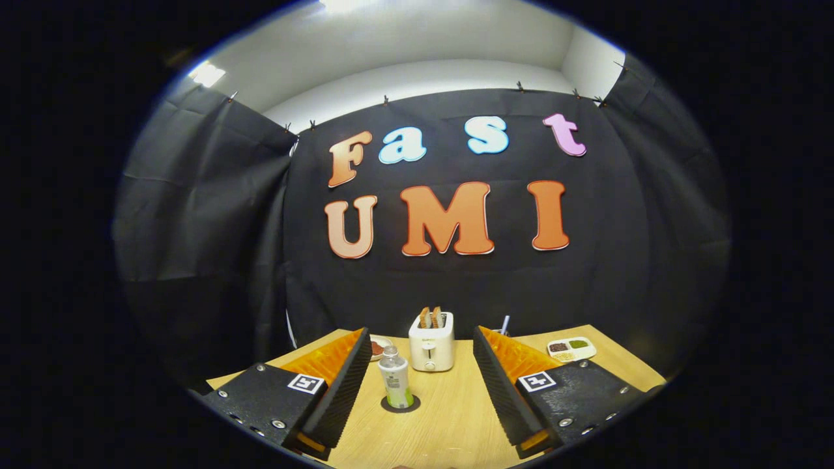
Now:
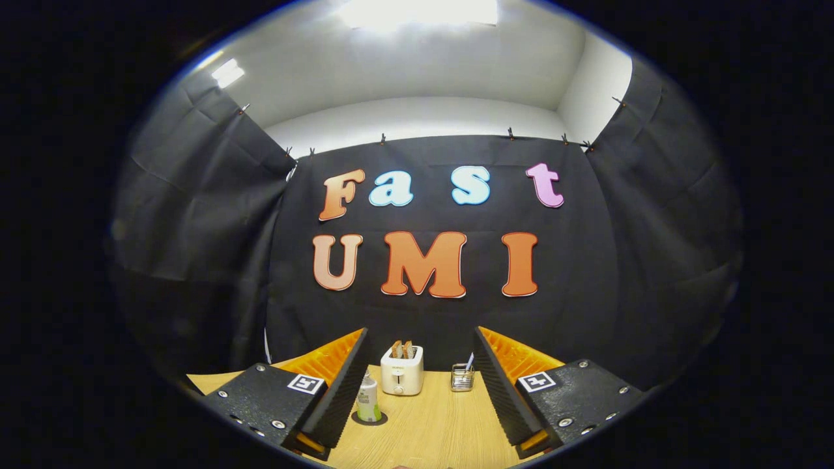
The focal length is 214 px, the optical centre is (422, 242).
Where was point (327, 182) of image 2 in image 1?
[332, 149]
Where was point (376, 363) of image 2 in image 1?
[404, 336]
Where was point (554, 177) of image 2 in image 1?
[572, 127]
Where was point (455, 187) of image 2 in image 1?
[470, 138]
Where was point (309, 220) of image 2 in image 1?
[318, 189]
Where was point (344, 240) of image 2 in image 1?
[357, 203]
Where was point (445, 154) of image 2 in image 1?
[455, 107]
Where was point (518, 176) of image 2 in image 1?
[535, 126]
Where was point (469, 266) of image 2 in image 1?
[495, 217]
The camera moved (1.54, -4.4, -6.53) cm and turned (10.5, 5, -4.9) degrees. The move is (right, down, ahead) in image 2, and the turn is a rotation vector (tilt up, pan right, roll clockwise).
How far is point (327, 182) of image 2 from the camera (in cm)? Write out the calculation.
Same point in image 1: (332, 149)
Lens distortion: too large to triangulate
Depth ≈ 110.0 cm
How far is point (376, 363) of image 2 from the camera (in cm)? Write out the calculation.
Same point in image 1: (404, 336)
Lens distortion: too large to triangulate
Depth ≈ 72.7 cm
